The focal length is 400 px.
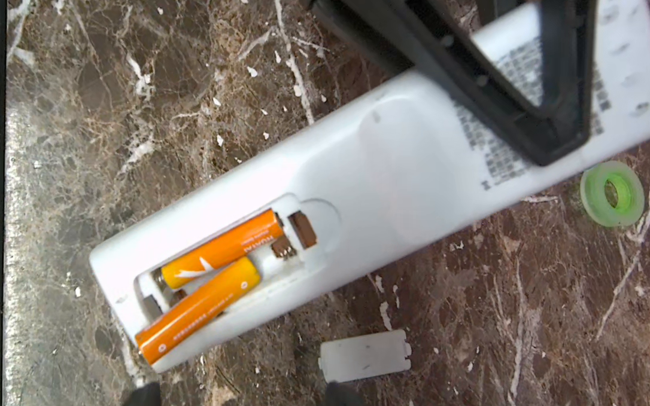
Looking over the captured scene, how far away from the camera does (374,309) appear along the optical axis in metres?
0.302

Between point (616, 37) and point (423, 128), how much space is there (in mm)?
54

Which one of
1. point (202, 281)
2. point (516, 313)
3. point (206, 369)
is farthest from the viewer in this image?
point (516, 313)

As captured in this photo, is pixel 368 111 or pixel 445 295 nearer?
pixel 368 111

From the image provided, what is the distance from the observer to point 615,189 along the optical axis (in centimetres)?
39.5

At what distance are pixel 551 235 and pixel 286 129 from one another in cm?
23.3

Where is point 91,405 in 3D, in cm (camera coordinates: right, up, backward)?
(-13.7, -11.2, -21.9)

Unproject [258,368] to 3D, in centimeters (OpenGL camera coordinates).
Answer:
(-4.5, -10.0, -26.3)

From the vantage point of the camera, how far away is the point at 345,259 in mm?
132

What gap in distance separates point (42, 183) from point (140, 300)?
0.153 metres

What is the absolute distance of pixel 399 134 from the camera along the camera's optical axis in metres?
0.125

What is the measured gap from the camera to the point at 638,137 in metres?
0.134

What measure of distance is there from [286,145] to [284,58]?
192mm

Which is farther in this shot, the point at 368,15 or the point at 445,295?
the point at 445,295

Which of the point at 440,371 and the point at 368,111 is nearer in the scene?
the point at 368,111

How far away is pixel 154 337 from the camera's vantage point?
120 mm

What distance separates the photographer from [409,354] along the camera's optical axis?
0.298m

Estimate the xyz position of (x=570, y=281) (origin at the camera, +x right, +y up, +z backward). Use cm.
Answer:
(18.8, -5.7, -37.4)

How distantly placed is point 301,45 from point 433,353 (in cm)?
23.1

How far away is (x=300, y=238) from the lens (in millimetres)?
130

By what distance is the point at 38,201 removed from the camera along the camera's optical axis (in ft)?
0.714

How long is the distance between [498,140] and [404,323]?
8.12 inches

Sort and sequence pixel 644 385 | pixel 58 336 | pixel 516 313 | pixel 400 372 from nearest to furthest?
pixel 58 336
pixel 400 372
pixel 516 313
pixel 644 385
